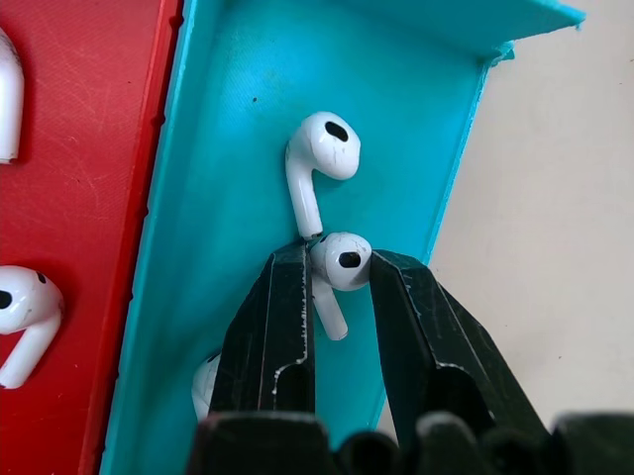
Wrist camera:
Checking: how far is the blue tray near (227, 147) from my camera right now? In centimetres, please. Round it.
9 centimetres
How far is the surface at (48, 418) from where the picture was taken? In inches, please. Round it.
4 inches
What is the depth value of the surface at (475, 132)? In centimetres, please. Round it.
11 centimetres
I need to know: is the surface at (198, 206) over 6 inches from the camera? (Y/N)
N
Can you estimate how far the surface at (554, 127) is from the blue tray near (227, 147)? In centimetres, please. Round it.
9 centimetres
